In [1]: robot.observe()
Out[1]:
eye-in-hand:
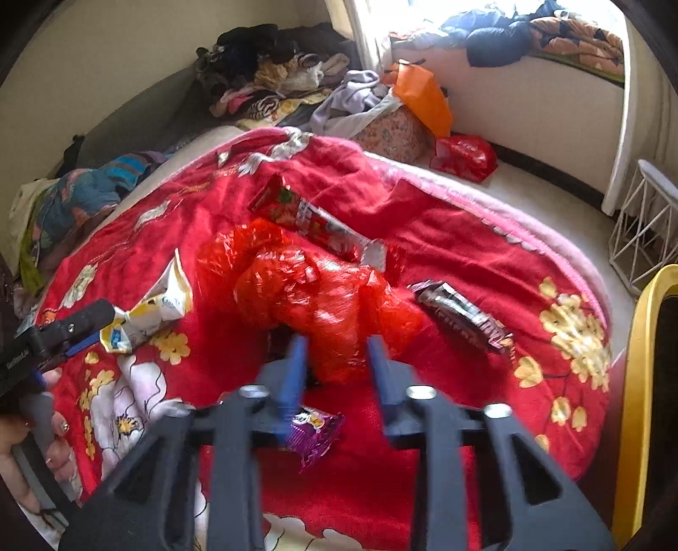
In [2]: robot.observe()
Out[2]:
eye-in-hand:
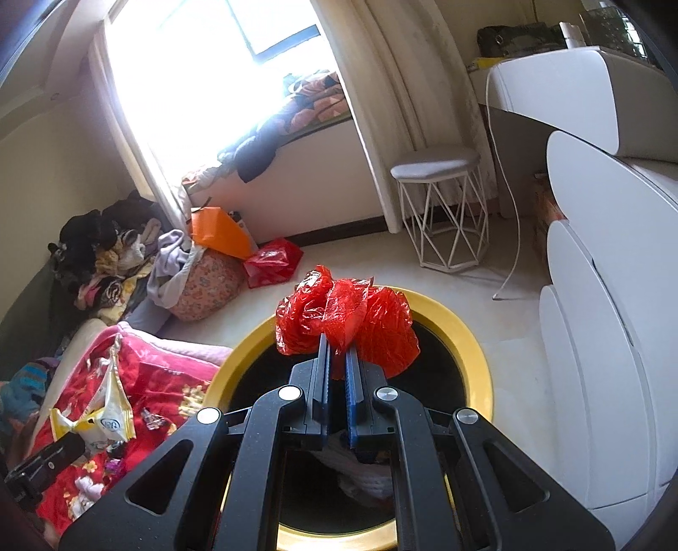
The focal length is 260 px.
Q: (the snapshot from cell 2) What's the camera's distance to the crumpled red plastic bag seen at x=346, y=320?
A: 0.114 m
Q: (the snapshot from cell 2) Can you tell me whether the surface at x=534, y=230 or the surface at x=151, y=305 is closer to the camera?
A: the surface at x=534, y=230
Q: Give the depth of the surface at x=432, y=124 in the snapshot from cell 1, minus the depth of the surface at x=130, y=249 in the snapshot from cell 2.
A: -0.236 m
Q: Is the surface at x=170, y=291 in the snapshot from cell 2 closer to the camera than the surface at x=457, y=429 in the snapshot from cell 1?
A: no
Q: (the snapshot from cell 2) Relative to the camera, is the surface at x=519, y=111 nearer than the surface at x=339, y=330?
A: no
